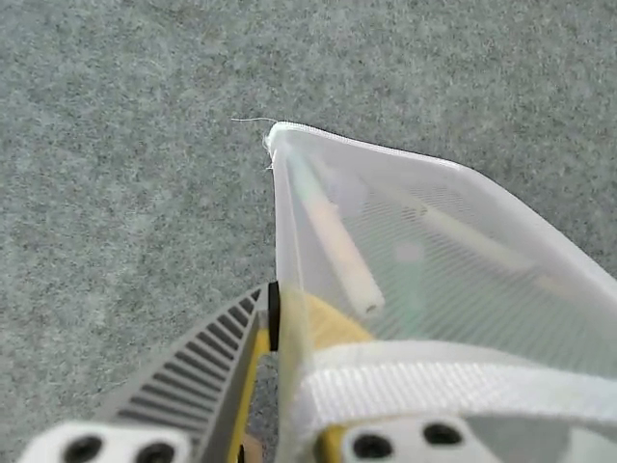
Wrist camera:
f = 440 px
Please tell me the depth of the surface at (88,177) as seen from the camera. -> It's 25.3 cm away.
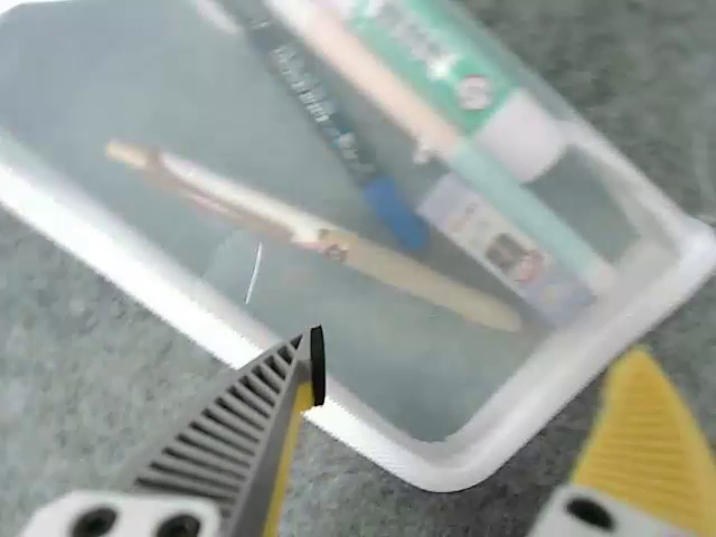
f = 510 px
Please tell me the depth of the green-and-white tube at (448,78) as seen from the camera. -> It's 15.0 cm away.
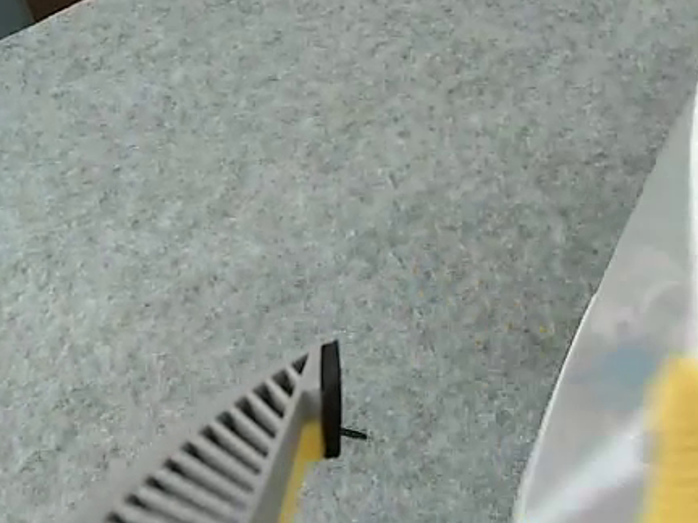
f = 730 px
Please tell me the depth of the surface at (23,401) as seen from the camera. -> It's 36.2 cm away.
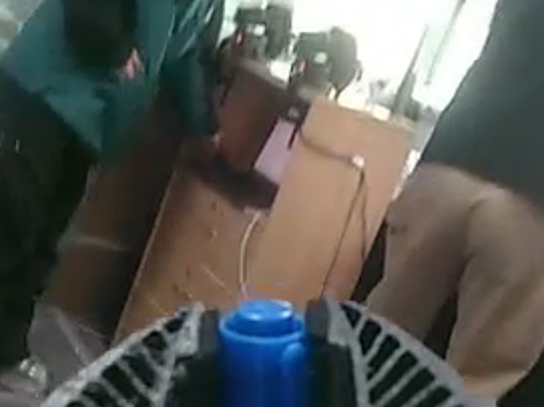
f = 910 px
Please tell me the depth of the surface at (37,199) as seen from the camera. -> It's 172.2 cm away.
